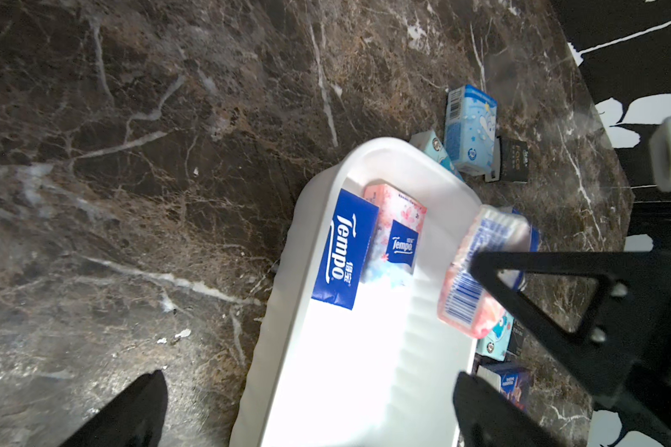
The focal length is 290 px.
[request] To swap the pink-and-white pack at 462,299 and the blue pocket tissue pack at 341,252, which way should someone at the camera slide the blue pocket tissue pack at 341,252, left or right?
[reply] right
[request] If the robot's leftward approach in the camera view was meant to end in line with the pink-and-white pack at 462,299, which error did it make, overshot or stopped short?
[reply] overshot
